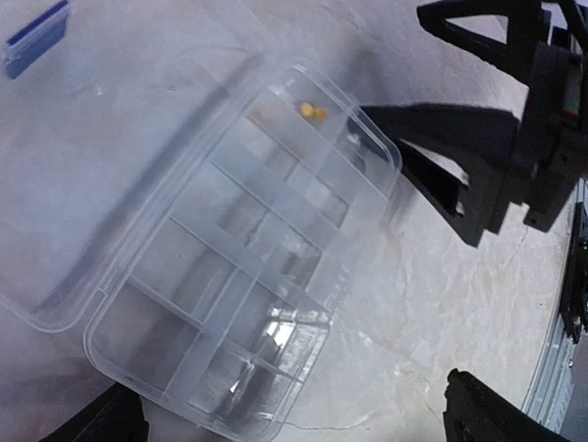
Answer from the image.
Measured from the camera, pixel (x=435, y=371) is 17 cm away.
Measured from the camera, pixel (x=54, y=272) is 9 cm away.
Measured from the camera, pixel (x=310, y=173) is 15 cm away.
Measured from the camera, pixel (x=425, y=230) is 18 cm away.
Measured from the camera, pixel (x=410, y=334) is 16 cm away.
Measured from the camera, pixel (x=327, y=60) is 17 cm away.
